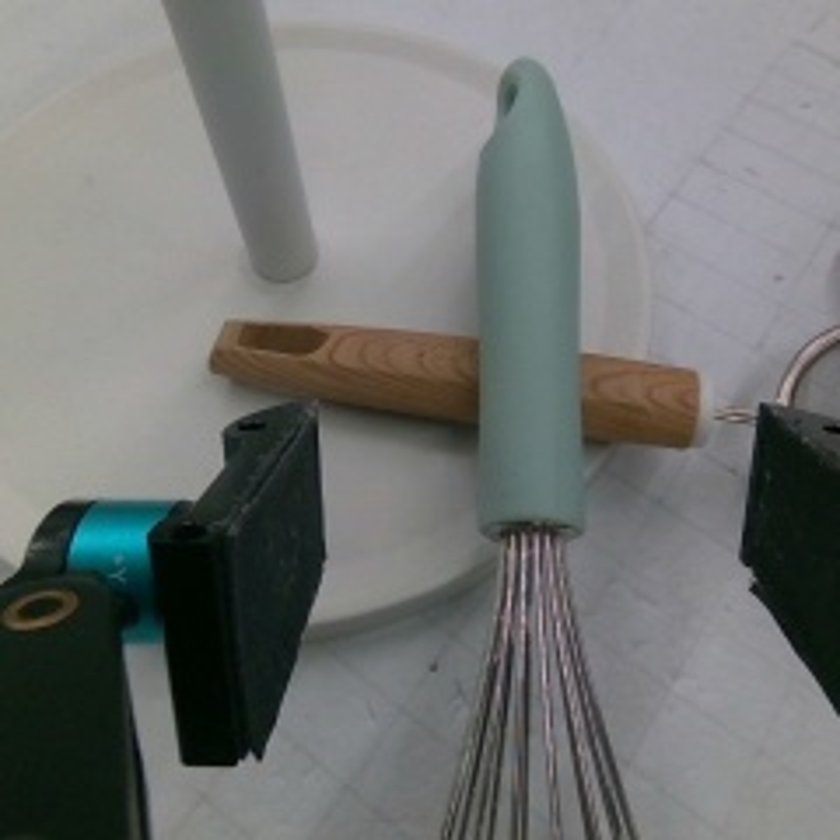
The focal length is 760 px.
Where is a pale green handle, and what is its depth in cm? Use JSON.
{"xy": [530, 470], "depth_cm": 14.9}
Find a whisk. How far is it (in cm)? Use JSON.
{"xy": [526, 302], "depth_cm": 16.4}
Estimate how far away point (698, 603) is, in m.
0.185
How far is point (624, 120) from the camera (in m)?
0.262
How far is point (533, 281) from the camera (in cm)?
16.6
